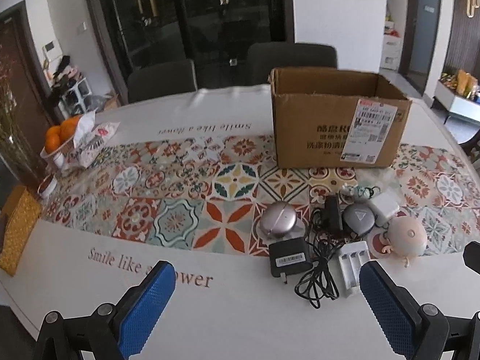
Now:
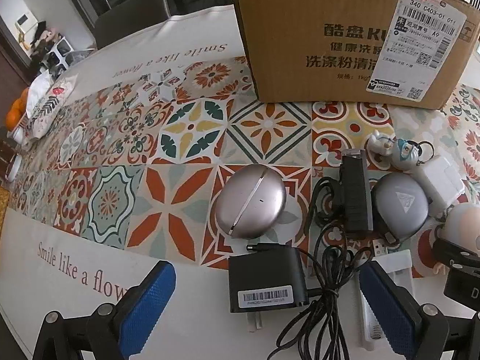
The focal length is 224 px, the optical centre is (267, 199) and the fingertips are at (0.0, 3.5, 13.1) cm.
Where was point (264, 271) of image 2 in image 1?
[289, 248]
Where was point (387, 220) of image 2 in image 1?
[350, 225]
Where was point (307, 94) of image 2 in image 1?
[307, 163]
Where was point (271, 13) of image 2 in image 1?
[291, 120]
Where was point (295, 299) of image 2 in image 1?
[306, 259]
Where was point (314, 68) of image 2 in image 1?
[311, 149]
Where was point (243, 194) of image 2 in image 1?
[274, 216]
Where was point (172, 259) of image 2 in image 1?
[229, 253]
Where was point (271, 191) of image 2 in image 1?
[289, 214]
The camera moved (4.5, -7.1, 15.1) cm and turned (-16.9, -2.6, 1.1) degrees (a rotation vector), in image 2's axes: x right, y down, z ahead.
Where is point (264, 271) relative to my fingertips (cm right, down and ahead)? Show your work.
Match in image 1: (289, 248)
Lens distortion: small
Corrected for the turn = (289, 248) rotated by (16.9, 2.6, -1.1) degrees = (299, 181)
Disparity in y = 181 - 271 = -90 px
Pixels from centre = 181 - 199 = -18 px
Depth = (focal length * move down - pixels from centre * move ahead) / disparity = (224 * (-7.1) - (-18) * 15.1) / (-90) = (-1590.4 - (-271.8)) / (-90) = -1318.6 / (-90) = 14.7 cm
Right of the camera ≈ -0.2 cm
Down from the camera ≈ 4.9 cm
Offset = (right, down, depth) - fingertips = (-0.2, 4.9, 14.7) - (0.0, 3.5, 13.1) = (-0.2, 1.4, 1.6) cm
Would closing now pinch that exact spot? no
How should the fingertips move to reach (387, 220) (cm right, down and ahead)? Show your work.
Match in image 1: (350, 225)
Lens distortion: large, but it mostly cancels out here
Corrected for the turn = (350, 225) rotated by (16.9, 2.6, -1.1) degrees = (363, 156)
Disparity in y = 156 - 220 = -64 px
Pixels from centre = 156 - 199 = -43 px
Depth = (focal length * move down - pixels from centre * move ahead) / disparity = (224 * (-7.1) - (-43) * 15.1) / (-64) = (-1590.4 - (-649.3)) / (-64) = -941.1 / (-64) = 14.7 cm
Right of the camera ≈ 8.8 cm
Down from the camera ≈ 1.5 cm
Offset = (right, down, depth) - fingertips = (8.8, 1.5, 14.7) - (0.0, 3.5, 13.1) = (8.8, -2.0, 1.6) cm
Would closing now pinch that exact spot? no
